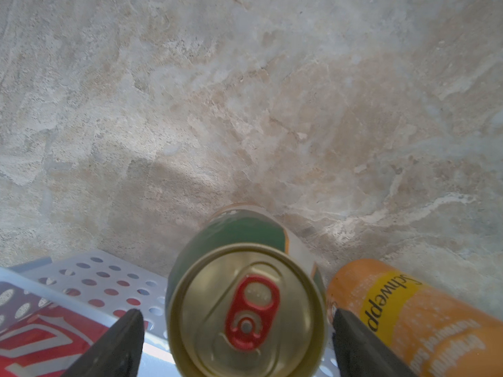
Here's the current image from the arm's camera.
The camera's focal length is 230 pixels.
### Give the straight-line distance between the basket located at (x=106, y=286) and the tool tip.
9.4 centimetres

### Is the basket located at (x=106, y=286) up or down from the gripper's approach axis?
down

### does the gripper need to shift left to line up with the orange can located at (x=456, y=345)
nope

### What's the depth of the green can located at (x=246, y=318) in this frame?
7.9 centimetres

